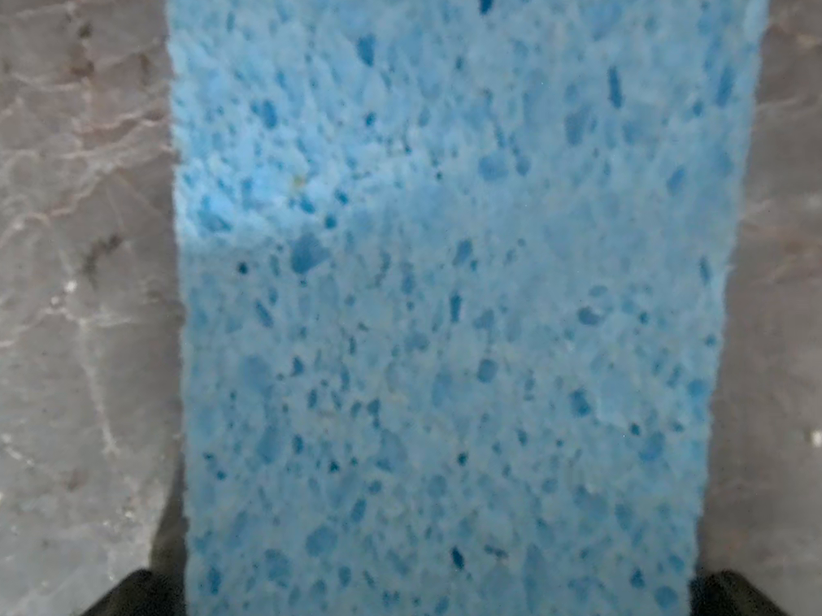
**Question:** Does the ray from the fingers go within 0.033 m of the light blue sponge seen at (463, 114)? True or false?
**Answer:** False.

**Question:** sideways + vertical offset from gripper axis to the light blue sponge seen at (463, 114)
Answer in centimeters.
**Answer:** 0.5 cm to the right, 7.4 cm up.

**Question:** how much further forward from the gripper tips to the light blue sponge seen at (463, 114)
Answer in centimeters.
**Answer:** 1.1 cm.

